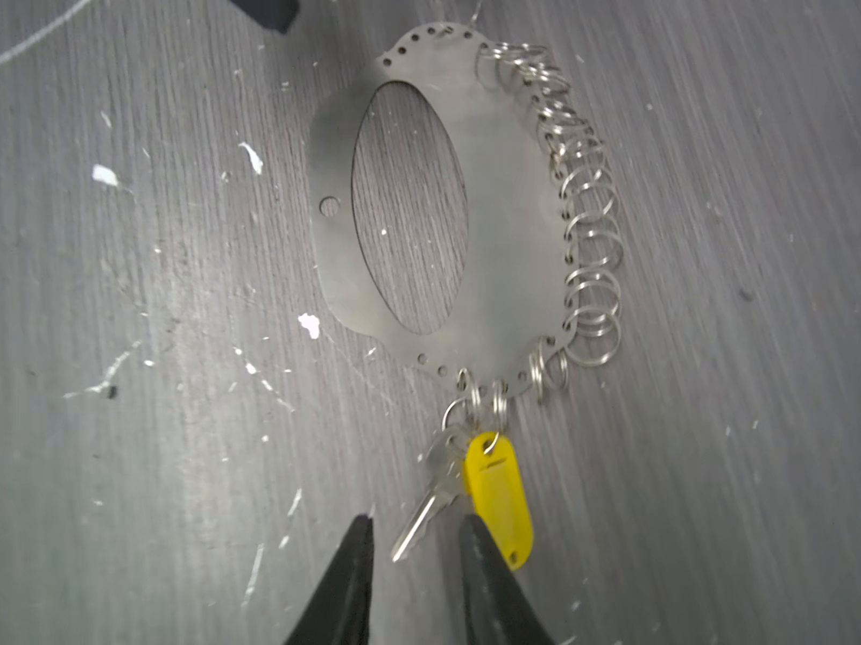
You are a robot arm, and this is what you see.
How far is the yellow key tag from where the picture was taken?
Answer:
About 14.4 cm
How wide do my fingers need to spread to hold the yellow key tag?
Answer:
About 2.1 cm
